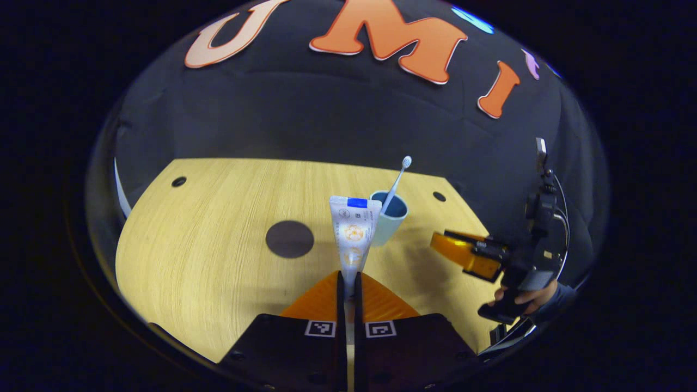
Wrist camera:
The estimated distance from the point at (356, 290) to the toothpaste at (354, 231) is 2.1 inches.
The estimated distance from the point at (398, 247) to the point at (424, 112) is 19.9 inches.
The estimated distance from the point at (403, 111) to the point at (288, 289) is 24.9 inches.
